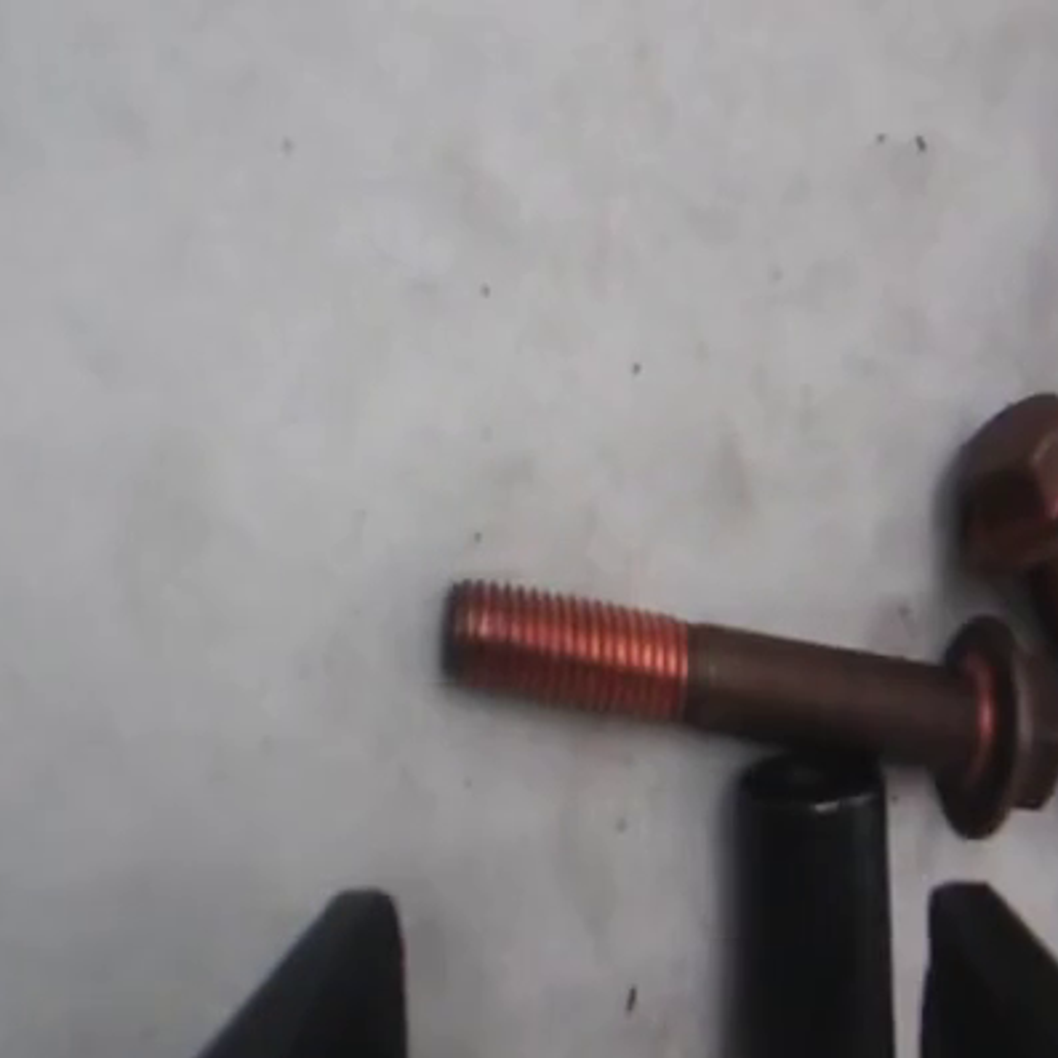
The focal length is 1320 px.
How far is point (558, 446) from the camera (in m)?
0.128
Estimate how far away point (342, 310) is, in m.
0.120
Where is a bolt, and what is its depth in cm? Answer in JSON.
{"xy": [747, 699], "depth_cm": 12.9}
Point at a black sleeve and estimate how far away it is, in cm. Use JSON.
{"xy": [819, 963], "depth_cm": 12.8}
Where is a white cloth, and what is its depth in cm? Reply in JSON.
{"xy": [137, 401], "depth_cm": 11.4}
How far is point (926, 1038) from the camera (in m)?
0.120
